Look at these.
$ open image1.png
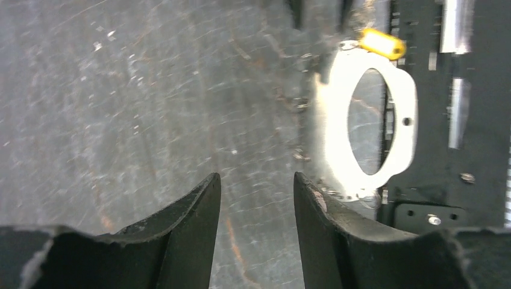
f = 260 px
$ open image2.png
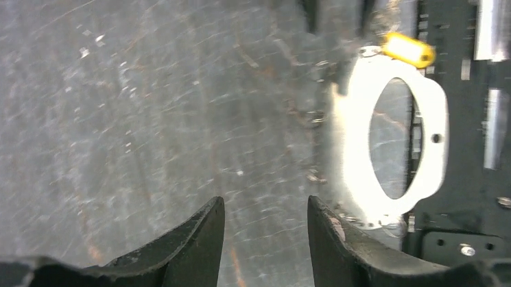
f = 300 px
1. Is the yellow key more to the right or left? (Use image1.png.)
Right
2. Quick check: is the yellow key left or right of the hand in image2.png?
Right
